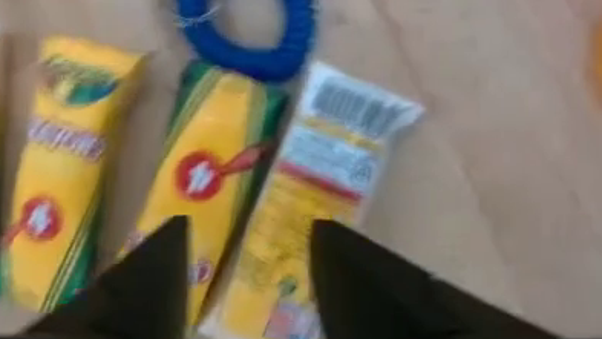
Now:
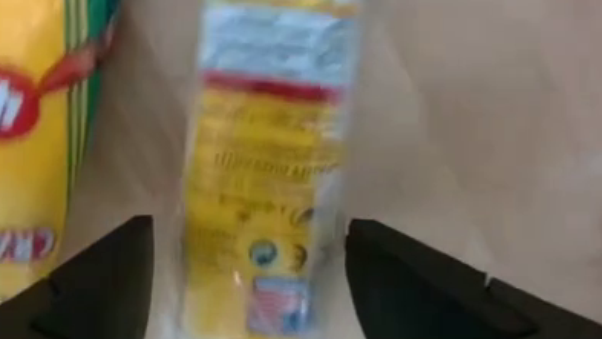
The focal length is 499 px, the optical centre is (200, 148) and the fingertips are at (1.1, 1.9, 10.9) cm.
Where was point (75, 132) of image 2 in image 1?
[239, 200]
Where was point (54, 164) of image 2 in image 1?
[223, 219]
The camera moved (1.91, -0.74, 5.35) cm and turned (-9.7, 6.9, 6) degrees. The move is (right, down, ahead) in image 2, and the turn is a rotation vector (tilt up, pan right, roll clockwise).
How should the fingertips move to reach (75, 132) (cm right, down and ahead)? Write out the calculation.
Same point in image 1: (239, 200)
Lens distortion: small
With the camera's turn undone = (239, 200) rotated by (9.7, -6.9, -6) degrees = (180, 114)
Disparity in x = 180 - 75 = 105 px
Pixels from centre = 180 - 200 = -20 px
Depth = (focal length × move right - pixels from centre × move ahead) / disparity = (499 × 1.91 - (-20) × 5.35) / 105 = (953.09 - (-107)) / 105 = 1060.09 / 105 = 10.1 cm
Right of the camera = (x - centre x) × depth / focal length = (75 - 200) × 10.1 / 499 = -2.5 cm
Down from the camera = (y - centre y) × depth / focal length = (132 - 148) × 10.1 / 499 = -0.3 cm
Offset = (right, down, depth) - fingertips = (-2.5, -0.3, 10.1) - (1.1, 1.9, 10.9) = (-3.6, -2.2, -0.8) cm
If I closed now, would that point be between the fingertips? no
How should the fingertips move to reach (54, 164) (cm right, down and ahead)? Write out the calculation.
Same point in image 1: (223, 219)
Lens distortion: small
With the camera's turn undone = (223, 219) rotated by (9.7, -6.9, -6) degrees = (166, 135)
Disparity in x = 166 - 54 = 112 px
Pixels from centre = 166 - 200 = -34 px
Depth = (focal length × move right - pixels from centre × move ahead) / disparity = (499 × 1.91 - (-34) × 5.35) / 112 = (953.09 - (-181.9)) / 112 = 1134.99 / 112 = 10.1 cm
Right of the camera = (x - centre x) × depth / focal length = (54 - 200) × 10.1 / 499 = -3.0 cm
Down from the camera = (y - centre y) × depth / focal length = (164 - 148) × 10.1 / 499 = 0.3 cm
Offset = (right, down, depth) - fingertips = (-3.0, 0.3, 10.1) - (1.1, 1.9, 10.9) = (-4.1, -1.6, -0.8) cm
If I closed now, would that point be between the fingertips? maybe
